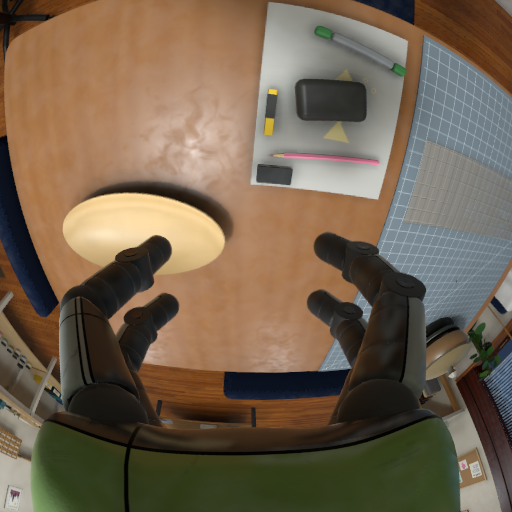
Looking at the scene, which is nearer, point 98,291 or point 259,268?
point 98,291

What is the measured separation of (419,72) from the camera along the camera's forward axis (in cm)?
24.8

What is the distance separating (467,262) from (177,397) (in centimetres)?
294.8

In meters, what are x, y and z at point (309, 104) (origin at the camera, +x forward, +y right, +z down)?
(0.262, 0.068, -0.192)

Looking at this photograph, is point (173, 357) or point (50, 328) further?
point (50, 328)

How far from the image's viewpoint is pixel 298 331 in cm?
56.3

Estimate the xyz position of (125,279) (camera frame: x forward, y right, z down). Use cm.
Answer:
(8.7, -5.2, 0.9)

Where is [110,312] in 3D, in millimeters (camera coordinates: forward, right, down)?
(78, -54, 21)

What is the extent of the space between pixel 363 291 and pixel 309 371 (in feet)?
2.468

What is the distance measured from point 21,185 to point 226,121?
0.440m

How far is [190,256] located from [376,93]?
0.393m

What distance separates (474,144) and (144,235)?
2.144 feet

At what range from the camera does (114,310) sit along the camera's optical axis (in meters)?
0.081

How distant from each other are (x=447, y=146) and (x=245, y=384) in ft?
2.610

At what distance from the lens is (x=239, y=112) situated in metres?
0.299

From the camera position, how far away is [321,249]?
0.397ft

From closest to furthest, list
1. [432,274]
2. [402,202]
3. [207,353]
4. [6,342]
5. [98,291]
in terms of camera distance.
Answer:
[98,291] < [402,202] < [432,274] < [207,353] < [6,342]

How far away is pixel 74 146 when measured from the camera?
29.9 cm

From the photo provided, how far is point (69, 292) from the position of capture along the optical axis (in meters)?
0.069

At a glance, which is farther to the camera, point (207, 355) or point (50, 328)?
point (50, 328)

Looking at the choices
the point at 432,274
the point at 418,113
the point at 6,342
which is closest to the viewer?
the point at 418,113

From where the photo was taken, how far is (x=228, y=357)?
2.027ft

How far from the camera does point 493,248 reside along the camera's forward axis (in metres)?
0.445
